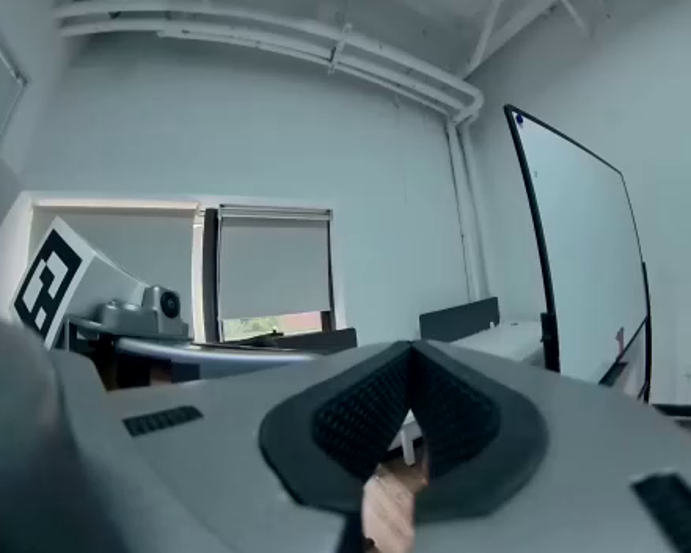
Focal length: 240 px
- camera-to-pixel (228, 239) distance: 1.43 metres
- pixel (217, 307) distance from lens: 1.42 metres
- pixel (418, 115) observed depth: 1.71 metres
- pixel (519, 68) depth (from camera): 1.23 metres
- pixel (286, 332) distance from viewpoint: 1.60 metres
